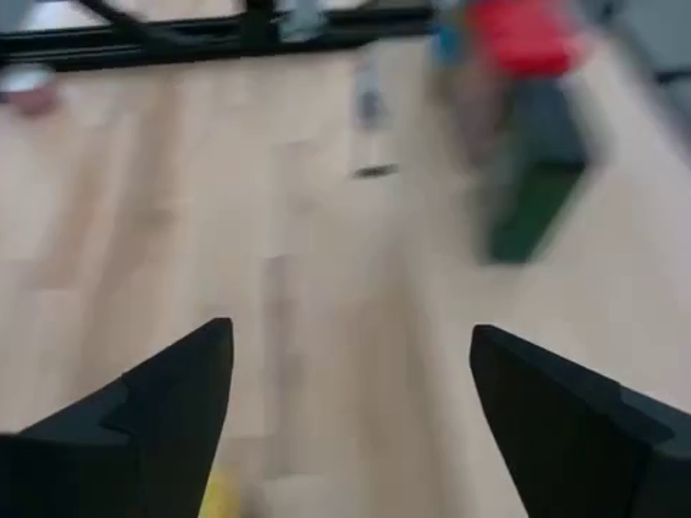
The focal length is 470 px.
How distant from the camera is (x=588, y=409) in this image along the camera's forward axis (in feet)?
0.233

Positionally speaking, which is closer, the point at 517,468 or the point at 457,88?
the point at 517,468

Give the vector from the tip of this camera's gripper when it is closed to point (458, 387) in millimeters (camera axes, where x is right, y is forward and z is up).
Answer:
(52, 122, -43)

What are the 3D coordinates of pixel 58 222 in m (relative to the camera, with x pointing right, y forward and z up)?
(-0.299, 0.464, 0.038)

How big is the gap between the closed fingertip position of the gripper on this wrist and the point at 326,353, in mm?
292

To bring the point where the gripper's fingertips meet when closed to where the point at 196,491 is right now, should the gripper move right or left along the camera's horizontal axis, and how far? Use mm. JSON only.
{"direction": "left", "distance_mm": 29}

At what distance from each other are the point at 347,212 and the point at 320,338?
0.142 metres

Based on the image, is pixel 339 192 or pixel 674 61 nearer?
pixel 339 192

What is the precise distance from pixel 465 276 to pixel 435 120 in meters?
0.132

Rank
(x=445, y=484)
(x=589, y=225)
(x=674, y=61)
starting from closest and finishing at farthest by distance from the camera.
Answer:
(x=589, y=225) < (x=445, y=484) < (x=674, y=61)

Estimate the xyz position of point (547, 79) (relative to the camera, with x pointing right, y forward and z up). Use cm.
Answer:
(10.5, 25.0, 9.3)

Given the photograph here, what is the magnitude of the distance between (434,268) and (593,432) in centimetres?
20.1

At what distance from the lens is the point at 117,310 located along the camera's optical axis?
410 millimetres

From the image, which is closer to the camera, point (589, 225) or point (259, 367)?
point (589, 225)

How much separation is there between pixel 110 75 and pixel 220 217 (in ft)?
0.993

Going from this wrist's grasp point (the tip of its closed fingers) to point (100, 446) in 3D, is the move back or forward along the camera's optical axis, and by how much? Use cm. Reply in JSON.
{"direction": "back", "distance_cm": 5.9}

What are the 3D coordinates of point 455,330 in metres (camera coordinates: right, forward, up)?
(0.057, 0.249, -0.037)

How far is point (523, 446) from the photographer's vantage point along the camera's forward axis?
0.287 feet

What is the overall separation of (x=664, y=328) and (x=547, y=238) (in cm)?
7.9

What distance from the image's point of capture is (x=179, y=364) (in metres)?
0.078

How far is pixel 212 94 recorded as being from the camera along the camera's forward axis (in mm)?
580

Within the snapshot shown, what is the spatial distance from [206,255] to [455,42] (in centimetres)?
28.4

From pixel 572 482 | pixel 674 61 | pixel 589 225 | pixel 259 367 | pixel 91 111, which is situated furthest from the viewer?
pixel 674 61

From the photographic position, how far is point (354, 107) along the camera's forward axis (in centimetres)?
56.9

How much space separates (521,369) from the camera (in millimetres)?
87

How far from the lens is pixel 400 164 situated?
31.6 cm

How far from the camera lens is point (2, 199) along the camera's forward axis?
479mm
